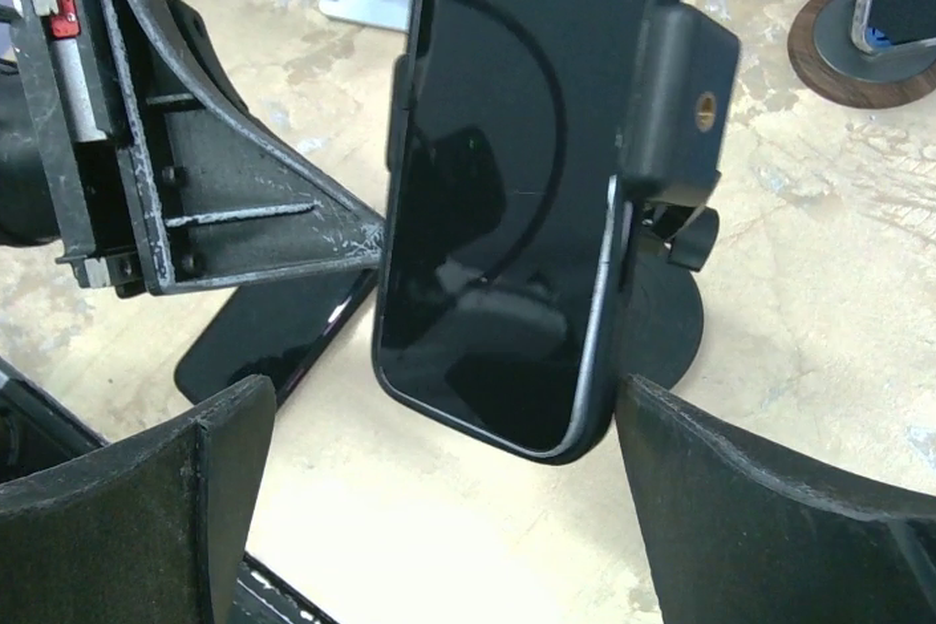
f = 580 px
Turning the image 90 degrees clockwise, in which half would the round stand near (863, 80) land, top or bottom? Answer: Bottom
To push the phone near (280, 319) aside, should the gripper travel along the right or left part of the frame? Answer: Left
